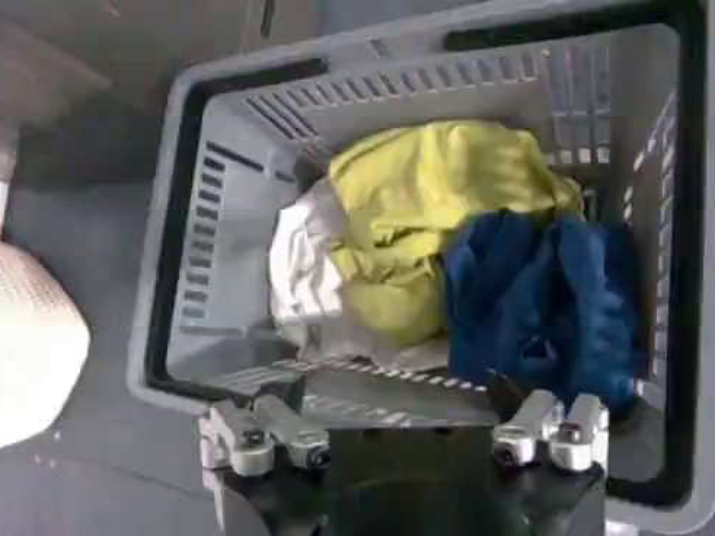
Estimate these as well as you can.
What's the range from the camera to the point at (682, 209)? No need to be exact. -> Depth: 259 millimeters.
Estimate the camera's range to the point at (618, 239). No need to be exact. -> Somewhere near 361 millimeters.
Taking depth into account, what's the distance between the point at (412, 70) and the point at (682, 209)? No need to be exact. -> approx 222 millimeters
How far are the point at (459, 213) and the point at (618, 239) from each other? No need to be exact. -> Roughly 128 millimeters.
